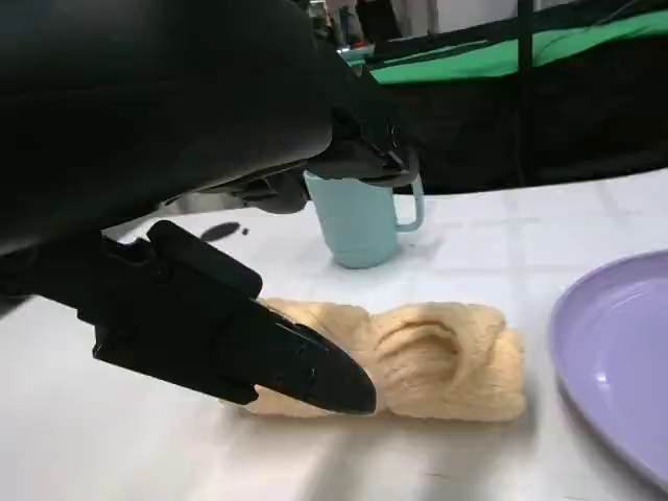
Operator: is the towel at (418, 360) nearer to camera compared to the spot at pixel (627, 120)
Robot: yes
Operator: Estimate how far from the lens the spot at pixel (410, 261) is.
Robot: 40.2 centimetres
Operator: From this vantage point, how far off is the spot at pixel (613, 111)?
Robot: 76.2 centimetres
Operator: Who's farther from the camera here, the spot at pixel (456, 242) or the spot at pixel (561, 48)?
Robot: the spot at pixel (561, 48)
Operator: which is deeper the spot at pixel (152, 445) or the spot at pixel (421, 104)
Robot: the spot at pixel (421, 104)
